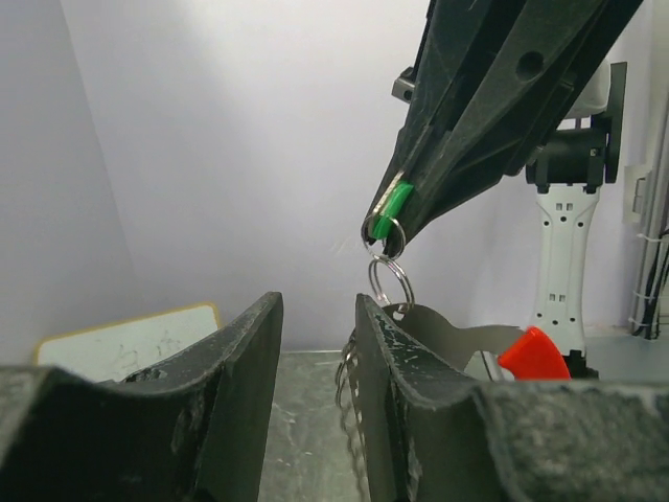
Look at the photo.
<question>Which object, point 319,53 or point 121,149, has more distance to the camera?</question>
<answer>Point 121,149</answer>
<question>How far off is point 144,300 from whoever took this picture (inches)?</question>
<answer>35.9 inches</answer>
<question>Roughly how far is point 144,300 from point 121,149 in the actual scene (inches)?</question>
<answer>13.0 inches</answer>
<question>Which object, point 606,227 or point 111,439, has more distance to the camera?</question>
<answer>Point 606,227</answer>
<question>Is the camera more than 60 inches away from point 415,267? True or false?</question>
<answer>False</answer>
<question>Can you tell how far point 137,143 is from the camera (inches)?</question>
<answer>31.3 inches</answer>
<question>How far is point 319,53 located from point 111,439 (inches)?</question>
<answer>29.4 inches</answer>
